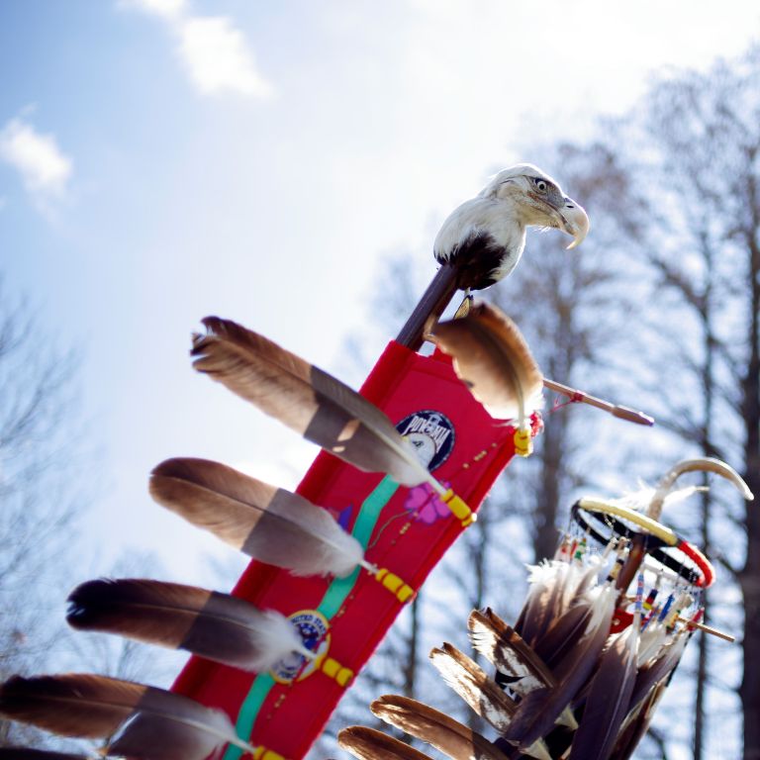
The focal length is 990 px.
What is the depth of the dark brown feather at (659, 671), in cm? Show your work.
Edge pixels: (689, 633), (630, 710)
Actual size ≈ 29.0 cm
Apparent size = √((689 − 630)² + (710 − 633)²) = 97 px
Distance from the camera = focal length × actual size ÷ apparent size = 990 × 29.0 ÷ 97 = 296.0 cm
